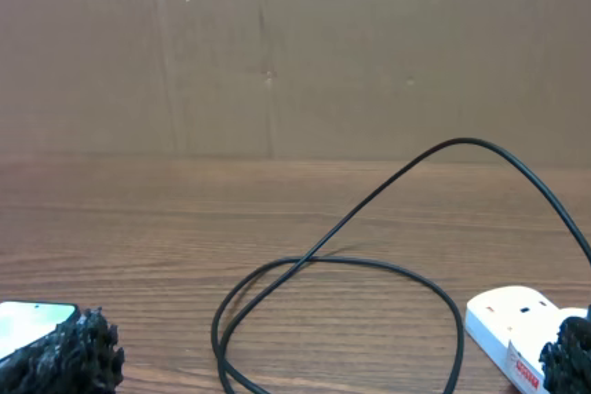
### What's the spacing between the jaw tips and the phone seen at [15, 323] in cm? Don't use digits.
thirty-seven centimetres

